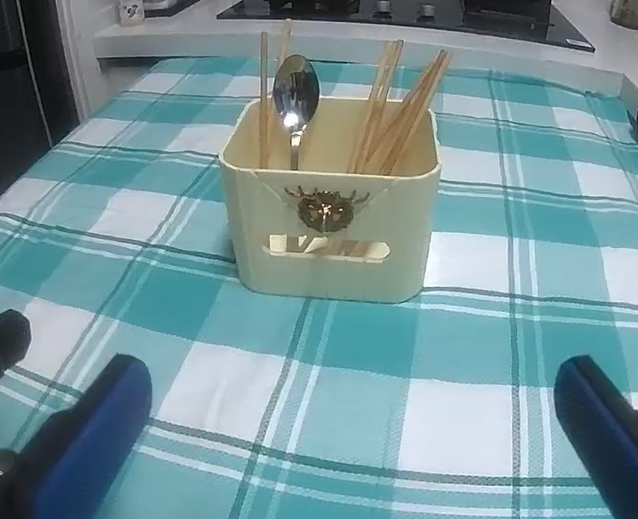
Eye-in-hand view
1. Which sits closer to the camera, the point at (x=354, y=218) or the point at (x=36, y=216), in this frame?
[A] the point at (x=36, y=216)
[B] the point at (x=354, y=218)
[B] the point at (x=354, y=218)
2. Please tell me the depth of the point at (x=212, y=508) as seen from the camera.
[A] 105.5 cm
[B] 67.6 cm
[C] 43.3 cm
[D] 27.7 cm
[D] 27.7 cm
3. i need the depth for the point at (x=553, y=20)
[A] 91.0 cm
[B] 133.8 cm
[A] 91.0 cm
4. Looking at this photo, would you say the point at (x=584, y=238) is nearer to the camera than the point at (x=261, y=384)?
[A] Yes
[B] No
[B] No
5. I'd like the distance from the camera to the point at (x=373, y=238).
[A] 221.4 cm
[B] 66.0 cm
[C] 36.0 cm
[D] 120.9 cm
[C] 36.0 cm
